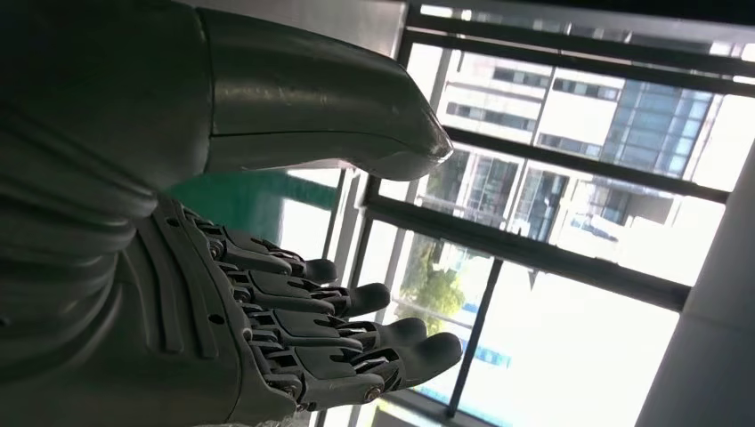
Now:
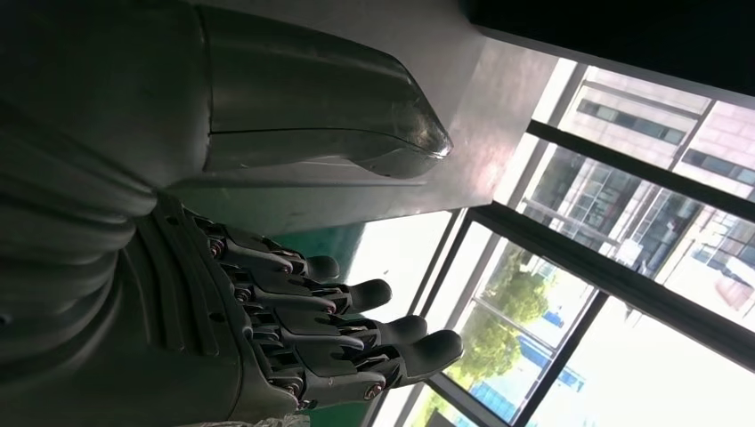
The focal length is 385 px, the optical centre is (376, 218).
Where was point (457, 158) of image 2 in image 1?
hidden
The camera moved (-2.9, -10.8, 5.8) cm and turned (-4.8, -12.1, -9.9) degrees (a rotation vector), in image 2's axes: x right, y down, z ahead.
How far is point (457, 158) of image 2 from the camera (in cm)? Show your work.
In image 1: hidden, so can't triangulate
Depth ≈ 47.8 cm
